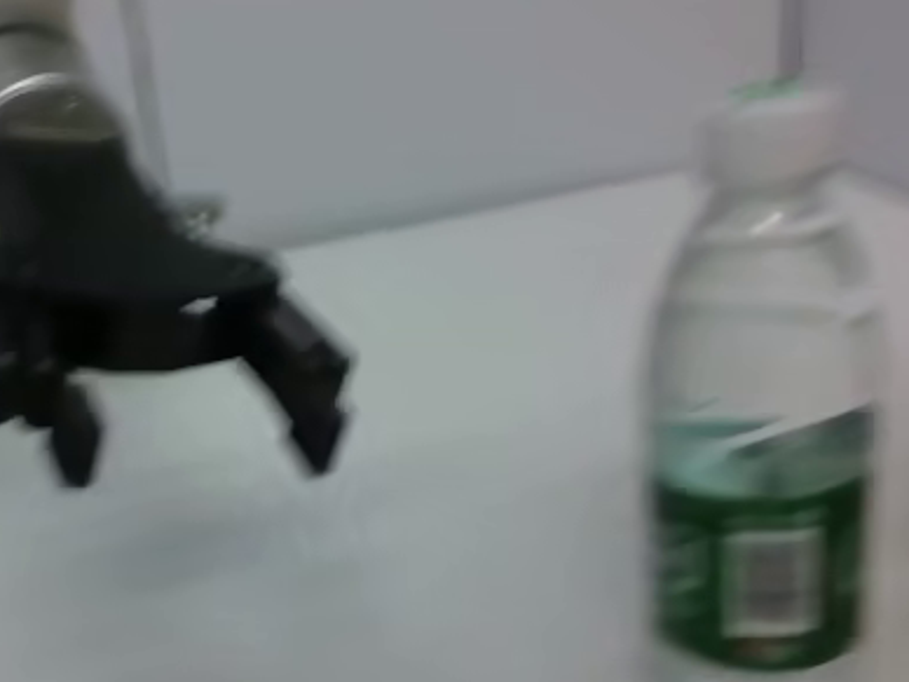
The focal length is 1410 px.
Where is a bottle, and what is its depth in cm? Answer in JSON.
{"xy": [764, 373], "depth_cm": 36.3}
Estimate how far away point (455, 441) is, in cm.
61.0
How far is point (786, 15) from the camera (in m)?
0.889
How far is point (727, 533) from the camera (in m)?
0.378
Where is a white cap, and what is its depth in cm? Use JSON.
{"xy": [776, 134], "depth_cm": 34.3}
